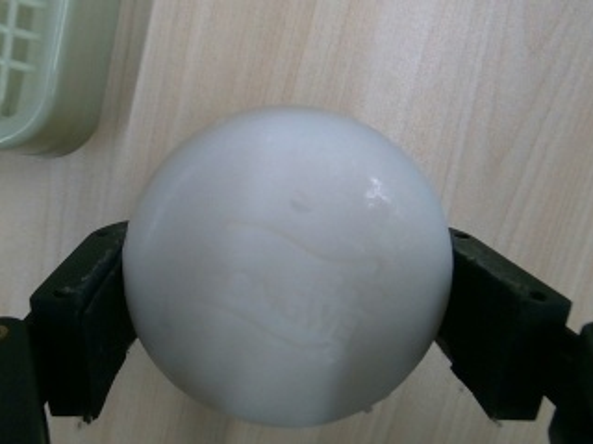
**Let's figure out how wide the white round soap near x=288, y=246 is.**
61 mm

